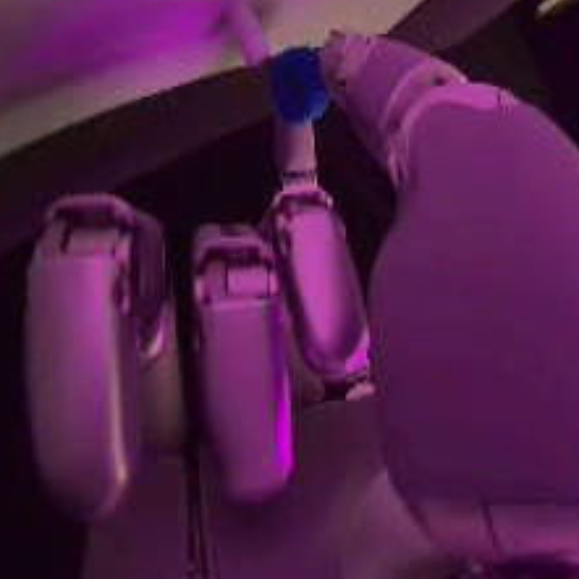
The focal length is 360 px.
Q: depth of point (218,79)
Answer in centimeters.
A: 15.1
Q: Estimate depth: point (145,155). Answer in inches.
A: 7.3
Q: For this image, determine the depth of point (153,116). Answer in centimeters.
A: 14.6
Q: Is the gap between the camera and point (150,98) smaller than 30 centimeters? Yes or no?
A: yes
